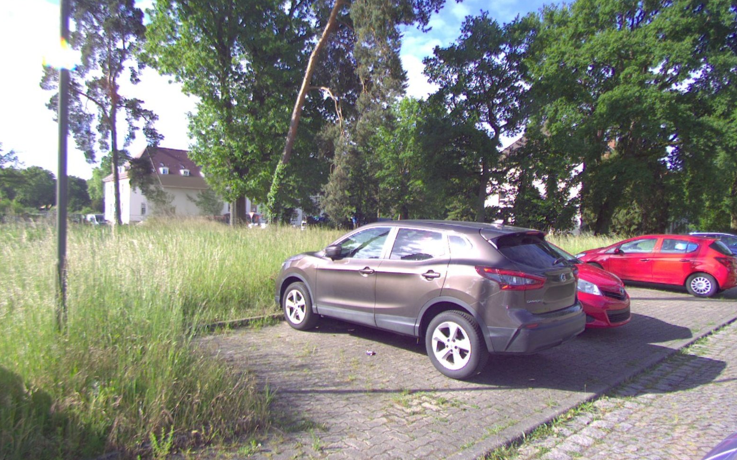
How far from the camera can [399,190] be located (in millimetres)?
59859

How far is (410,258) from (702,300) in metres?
8.99

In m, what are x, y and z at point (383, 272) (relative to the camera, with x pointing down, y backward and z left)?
(0.48, -5.62, -0.17)

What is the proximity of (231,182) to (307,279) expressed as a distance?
80.4 ft

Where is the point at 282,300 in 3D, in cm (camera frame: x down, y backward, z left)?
(103, -708, 131)

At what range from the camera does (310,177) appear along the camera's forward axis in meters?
31.9

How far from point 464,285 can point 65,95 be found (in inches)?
159

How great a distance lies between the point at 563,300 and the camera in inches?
198

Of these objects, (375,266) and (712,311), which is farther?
(712,311)

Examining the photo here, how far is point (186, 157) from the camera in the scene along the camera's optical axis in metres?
32.4

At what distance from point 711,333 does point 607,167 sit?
1400 inches

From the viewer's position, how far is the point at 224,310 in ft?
23.1

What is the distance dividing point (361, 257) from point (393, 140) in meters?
58.5

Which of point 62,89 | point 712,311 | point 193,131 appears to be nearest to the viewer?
point 62,89

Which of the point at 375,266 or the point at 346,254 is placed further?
the point at 346,254

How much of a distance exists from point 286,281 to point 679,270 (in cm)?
1069

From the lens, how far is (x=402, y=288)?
5.40 meters

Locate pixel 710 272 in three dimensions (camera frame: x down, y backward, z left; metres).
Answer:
(1.01, -12.21, -8.31)

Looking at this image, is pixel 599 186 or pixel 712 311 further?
pixel 599 186

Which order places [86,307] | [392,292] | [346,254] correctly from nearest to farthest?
1. [86,307]
2. [392,292]
3. [346,254]

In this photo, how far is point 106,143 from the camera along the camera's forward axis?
139ft

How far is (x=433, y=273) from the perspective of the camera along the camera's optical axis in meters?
5.11

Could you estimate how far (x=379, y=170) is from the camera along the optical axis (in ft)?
183
